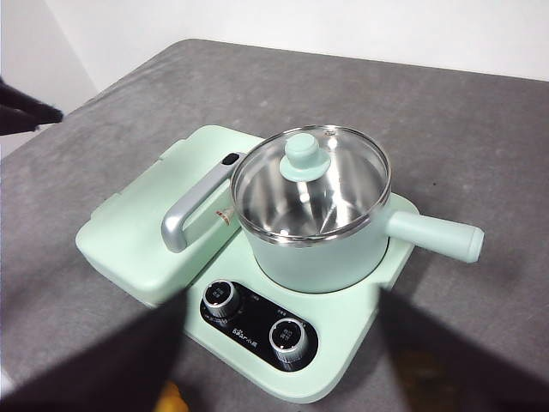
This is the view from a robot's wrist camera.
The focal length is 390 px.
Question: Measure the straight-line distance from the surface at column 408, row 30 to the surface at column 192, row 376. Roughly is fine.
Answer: My estimate is 68 centimeters.

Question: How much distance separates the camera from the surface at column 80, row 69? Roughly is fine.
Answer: The surface at column 80, row 69 sits about 152 centimeters away.

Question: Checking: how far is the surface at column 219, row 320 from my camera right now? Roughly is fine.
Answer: Around 39 centimeters.

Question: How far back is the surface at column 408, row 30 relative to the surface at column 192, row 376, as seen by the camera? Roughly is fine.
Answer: 31 centimeters more distance.

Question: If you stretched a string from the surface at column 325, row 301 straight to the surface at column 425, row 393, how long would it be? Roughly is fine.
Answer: About 30 centimeters, straight-line.

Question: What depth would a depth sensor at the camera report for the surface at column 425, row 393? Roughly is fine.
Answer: It's 9 centimeters away.

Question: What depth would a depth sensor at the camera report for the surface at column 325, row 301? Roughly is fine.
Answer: Estimated at 39 centimeters.

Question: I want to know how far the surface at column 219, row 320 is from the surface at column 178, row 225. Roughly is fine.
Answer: Best guess: 11 centimeters.

